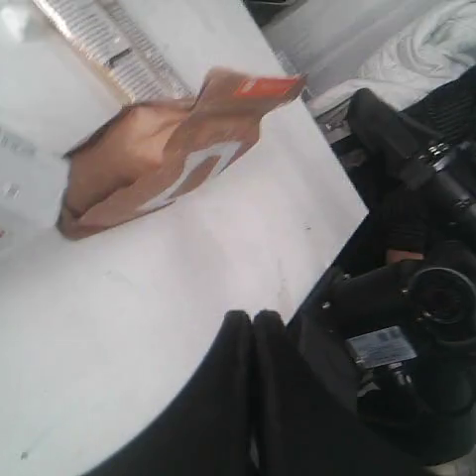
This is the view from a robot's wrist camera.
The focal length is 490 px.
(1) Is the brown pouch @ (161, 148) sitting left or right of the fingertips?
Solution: Left.
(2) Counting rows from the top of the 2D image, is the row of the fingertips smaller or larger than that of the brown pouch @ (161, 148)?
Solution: Larger.
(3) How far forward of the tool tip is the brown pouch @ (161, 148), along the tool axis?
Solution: 6 inches.
